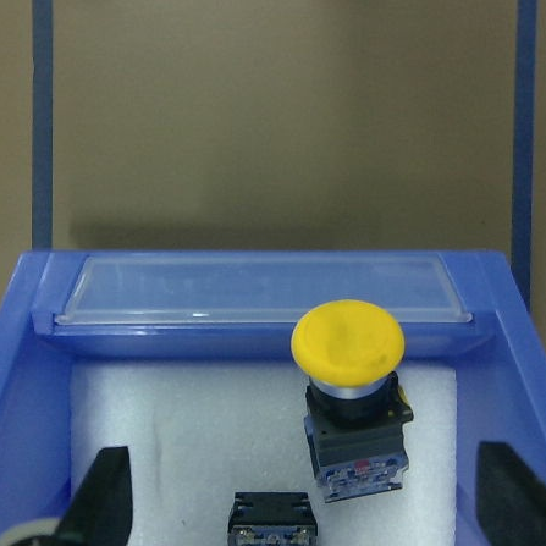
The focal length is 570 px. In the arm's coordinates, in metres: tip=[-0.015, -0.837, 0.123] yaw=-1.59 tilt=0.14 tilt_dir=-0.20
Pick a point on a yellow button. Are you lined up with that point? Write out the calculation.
Yellow button: at (347, 341)
Going straight down, the gripper lands at: (279, 389)
Error right in the image ≈ 0.019 m
Error up in the image ≈ 0.028 m
Image right, in the arm's axes = (cos(yaw), sin(yaw)) = (cos(-1.59), sin(-1.59)) = (-0.019, -1.000)
Image up, in the arm's axes = (-sin(yaw), cos(yaw)) = (1.000, -0.019)
Move = error right × image right + error up × image up = 0.019 × (-0.019, -1.000) + 0.028 × (1.000, -0.019) = (0.028, -0.020) m
Target = tip + move = (-0.015, -0.837) + (0.028, -0.020) = (0.013, -0.857) m
Distance to move = √(0.028² + (-0.020)²) = 0.034 m
Lined up (within 0.02 m)? 0.034 ≥ 0.02, so no
